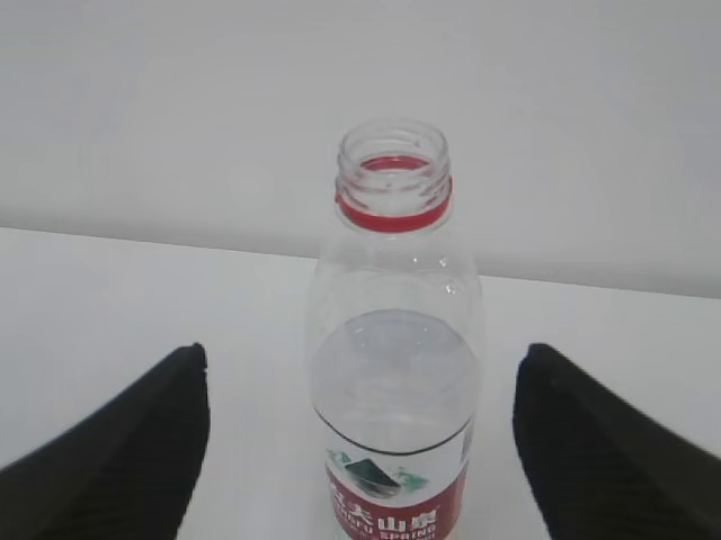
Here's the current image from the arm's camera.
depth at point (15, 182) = 47.8 centimeters
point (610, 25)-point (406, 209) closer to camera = point (406, 209)
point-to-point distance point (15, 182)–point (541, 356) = 50.5 centimeters
